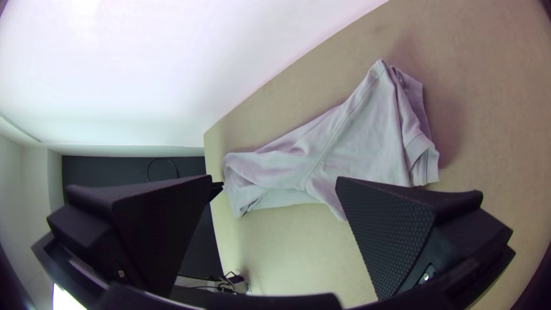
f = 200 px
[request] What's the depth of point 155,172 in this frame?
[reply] 1561 mm
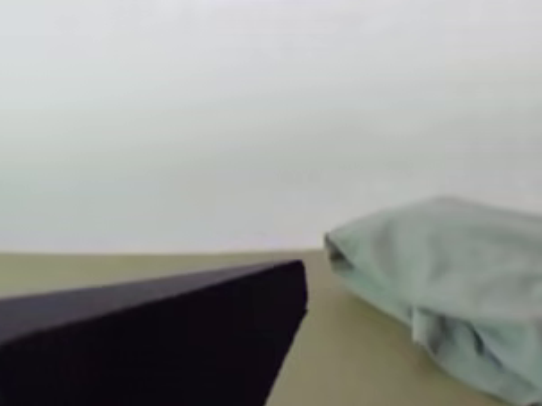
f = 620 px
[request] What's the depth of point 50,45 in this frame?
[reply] 677 mm
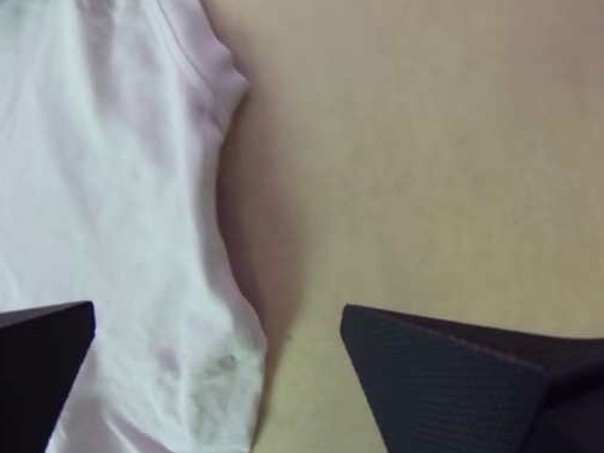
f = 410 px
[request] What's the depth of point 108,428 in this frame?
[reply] 242 mm
